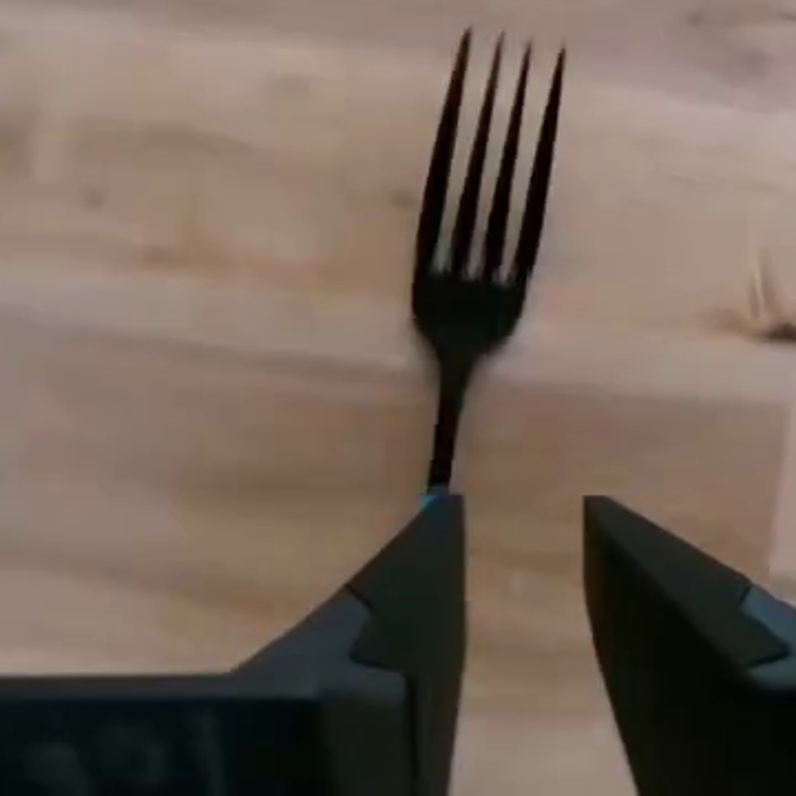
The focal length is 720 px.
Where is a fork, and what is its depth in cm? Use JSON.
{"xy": [467, 295], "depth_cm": 13.6}
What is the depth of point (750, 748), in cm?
5.6
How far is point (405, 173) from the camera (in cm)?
13.6
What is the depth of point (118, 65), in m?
0.134
